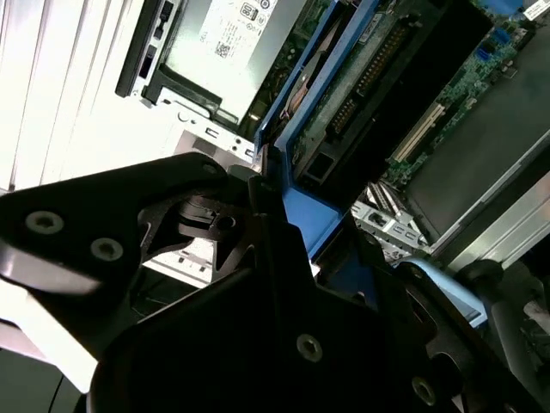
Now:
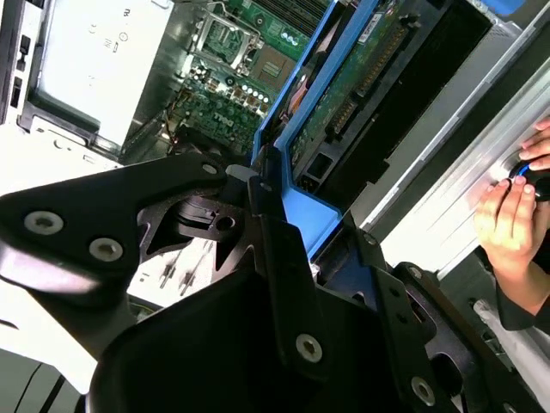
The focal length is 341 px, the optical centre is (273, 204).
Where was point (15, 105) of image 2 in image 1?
[143, 75]
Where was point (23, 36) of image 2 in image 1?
[166, 2]
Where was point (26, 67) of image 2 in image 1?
[162, 35]
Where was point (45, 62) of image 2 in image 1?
[180, 29]
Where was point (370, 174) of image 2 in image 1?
moved
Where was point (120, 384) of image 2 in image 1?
on the gripper
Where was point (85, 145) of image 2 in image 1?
[209, 118]
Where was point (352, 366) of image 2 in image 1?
on the gripper
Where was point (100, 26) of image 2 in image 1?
out of view
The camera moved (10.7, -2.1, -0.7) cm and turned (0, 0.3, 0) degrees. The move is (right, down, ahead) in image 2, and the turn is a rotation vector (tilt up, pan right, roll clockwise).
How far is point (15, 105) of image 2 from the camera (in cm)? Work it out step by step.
Match in image 1: (143, 75)
Lens distortion: small
With the camera's turn undone = (143, 75) rotated by (0, -0.3, 0) degrees = (141, 75)
Disparity in x = 141 - 15 = 126 px
Pixels from centre = 141 - 273 = -132 px
Depth = (focal length * move right - pixels from centre * move ahead) / disparity = (341 * 10.7 - (-132) * (-0.7)) / 126 = (3648.7 - 92.4) / 126 = 3556.3 / 126 = 28.2 cm
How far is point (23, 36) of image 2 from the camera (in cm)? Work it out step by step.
Match in image 1: (166, 2)
Lens distortion: small
With the camera's turn undone = (166, 2) rotated by (0, -0.3, 0) degrees = (164, 2)
Disparity in x = 164 - 23 = 141 px
Pixels from centre = 164 - 273 = -109 px
Depth = (focal length * move right - pixels from centre * move ahead) / disparity = (341 * 10.7 - (-109) * (-0.7)) / 141 = (3648.7 - 76.3) / 141 = 3572.4 / 141 = 25.3 cm
